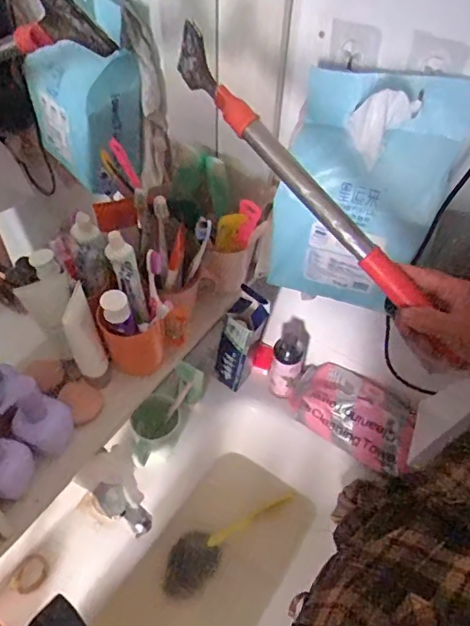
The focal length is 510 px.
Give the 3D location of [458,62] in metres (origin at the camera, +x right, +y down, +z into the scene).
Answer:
(0.235, -0.263, 0.529)

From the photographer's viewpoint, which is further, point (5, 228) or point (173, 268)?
point (5, 228)

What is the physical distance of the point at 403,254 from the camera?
588mm

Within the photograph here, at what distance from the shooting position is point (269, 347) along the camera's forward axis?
3.354 feet

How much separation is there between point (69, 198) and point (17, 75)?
238 millimetres

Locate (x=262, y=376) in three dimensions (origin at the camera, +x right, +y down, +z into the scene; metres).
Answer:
(0.053, 0.125, 1.003)

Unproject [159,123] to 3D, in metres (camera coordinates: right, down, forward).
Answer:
(-0.116, -0.289, 0.775)

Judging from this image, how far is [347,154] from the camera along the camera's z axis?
1.860 ft

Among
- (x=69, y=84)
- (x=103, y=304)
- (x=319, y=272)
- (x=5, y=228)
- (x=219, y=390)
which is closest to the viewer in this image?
(x=103, y=304)

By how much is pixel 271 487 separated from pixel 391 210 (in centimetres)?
63.8

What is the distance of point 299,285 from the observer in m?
0.658

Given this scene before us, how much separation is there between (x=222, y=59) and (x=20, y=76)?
1.217 ft

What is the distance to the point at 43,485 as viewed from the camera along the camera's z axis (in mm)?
610

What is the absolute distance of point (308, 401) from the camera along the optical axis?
0.887 m

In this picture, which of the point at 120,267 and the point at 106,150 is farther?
the point at 106,150

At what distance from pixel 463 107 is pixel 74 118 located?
515 millimetres

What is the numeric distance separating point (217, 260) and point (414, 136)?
1.012 feet

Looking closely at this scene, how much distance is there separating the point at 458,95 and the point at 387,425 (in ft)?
1.774

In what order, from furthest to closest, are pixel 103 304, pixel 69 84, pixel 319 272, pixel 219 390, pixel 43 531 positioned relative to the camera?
pixel 219 390
pixel 43 531
pixel 69 84
pixel 319 272
pixel 103 304

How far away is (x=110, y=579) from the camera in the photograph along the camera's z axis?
82.9 cm

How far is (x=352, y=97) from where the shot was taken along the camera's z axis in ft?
1.836

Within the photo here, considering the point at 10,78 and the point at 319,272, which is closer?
the point at 319,272

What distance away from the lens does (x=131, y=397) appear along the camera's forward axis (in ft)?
2.319
